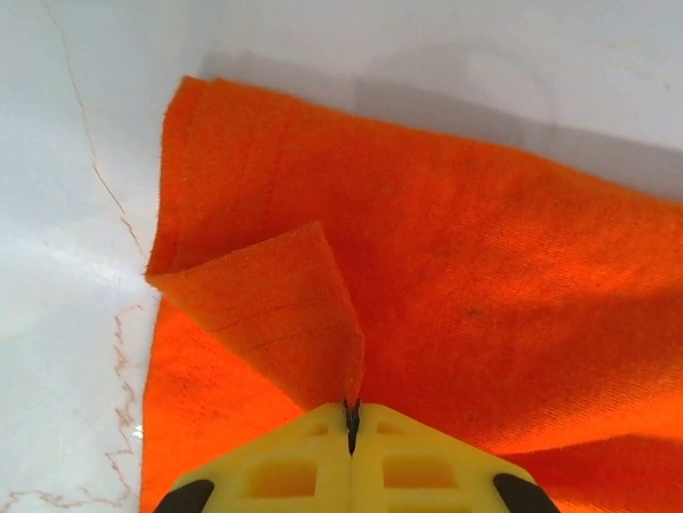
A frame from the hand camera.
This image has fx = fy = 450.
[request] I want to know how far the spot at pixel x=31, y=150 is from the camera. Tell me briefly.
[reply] 5.2 inches, roughly.
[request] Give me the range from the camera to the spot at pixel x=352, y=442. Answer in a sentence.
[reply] The depth is 2.9 inches.
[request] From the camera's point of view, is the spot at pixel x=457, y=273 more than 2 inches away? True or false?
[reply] True
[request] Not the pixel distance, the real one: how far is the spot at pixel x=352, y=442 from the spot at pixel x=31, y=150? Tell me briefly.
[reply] Estimated: 5.0 inches.
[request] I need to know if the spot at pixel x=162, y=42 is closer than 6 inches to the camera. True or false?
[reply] True
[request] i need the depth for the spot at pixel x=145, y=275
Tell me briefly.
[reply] Roughly 4.9 inches from the viewpoint.
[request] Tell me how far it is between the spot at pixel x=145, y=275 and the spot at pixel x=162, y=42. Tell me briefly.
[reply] Looks like 2.4 inches.
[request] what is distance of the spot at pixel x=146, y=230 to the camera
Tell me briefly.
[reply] About 5.3 inches.
